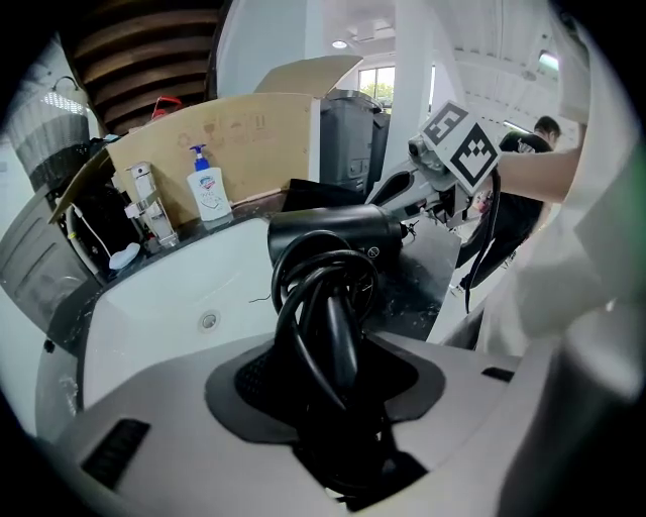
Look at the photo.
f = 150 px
viewer distance to the hair dryer near (334, 237):
0.12 meters
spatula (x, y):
no spatula in view
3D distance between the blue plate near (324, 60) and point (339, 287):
no blue plate visible
